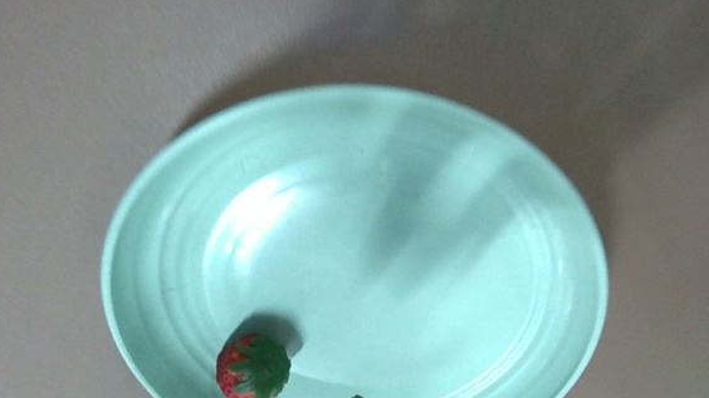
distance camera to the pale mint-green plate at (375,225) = 197 mm
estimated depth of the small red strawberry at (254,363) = 209 mm
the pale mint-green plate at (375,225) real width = 187 mm
